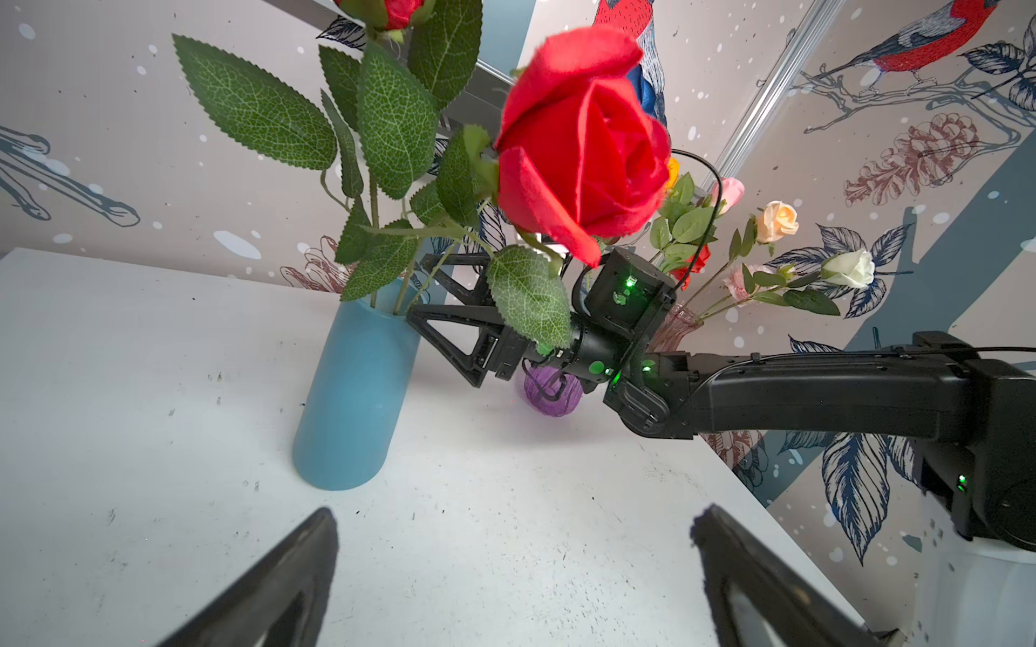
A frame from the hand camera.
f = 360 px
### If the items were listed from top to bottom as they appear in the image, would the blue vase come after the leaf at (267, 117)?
Yes

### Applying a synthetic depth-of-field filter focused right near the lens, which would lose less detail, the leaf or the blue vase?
The leaf

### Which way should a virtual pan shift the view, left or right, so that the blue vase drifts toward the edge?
Right

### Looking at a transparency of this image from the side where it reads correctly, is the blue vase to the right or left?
Left

